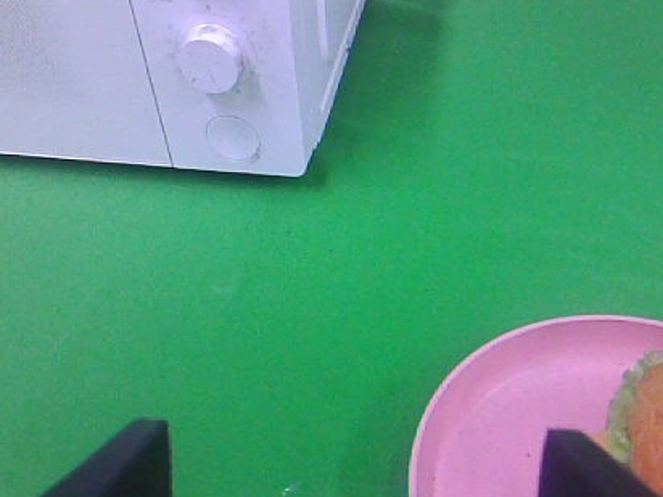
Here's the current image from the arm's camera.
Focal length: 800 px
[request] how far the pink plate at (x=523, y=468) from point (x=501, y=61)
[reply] Approx. 35.3 cm
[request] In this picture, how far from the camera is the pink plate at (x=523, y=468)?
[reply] Approx. 38.5 cm
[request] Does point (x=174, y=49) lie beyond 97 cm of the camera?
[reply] No
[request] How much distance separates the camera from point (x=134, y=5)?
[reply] Approx. 46.2 cm
